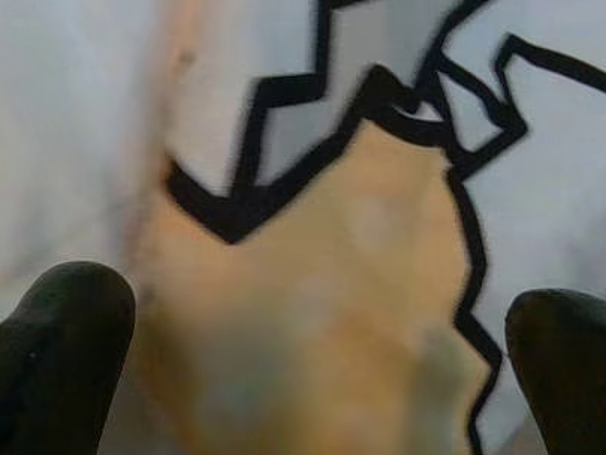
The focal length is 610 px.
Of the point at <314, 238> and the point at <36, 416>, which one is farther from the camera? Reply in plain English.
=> Of the point at <36, 416> and the point at <314, 238>, the more remote from the camera is the point at <314, 238>.
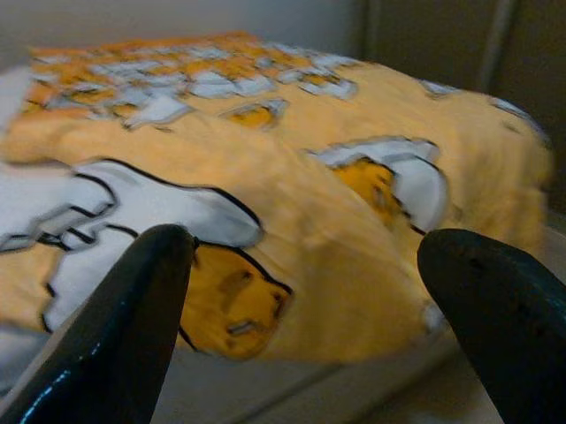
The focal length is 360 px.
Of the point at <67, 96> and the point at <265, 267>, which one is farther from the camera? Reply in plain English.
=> Of the point at <265, 267> and the point at <67, 96>, the more remote from the camera is the point at <67, 96>.
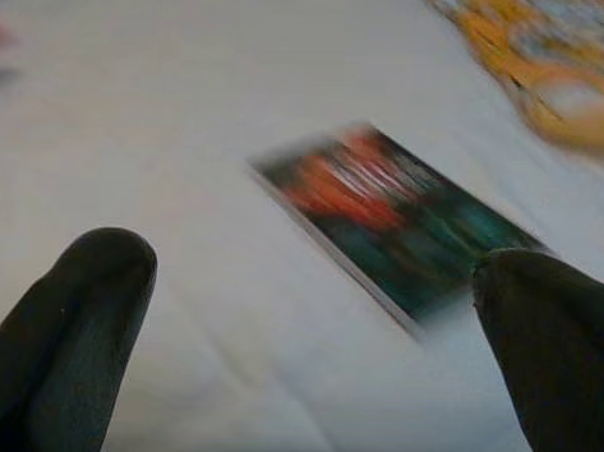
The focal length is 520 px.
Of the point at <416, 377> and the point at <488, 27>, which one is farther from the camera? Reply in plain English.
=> Of the point at <488, 27> and the point at <416, 377>, the more remote from the camera is the point at <488, 27>.
